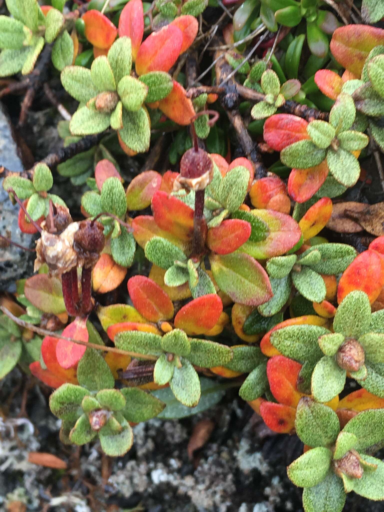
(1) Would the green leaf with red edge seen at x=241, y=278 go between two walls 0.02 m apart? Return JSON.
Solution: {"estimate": true}
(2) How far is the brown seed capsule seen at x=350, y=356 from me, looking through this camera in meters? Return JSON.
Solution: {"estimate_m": 0.129}
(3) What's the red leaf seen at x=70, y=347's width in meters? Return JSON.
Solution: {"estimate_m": 0.007}
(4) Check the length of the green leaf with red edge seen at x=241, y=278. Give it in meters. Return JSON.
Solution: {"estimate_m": 0.016}
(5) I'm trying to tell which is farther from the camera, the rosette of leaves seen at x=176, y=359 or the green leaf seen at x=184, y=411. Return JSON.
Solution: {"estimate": "green leaf"}
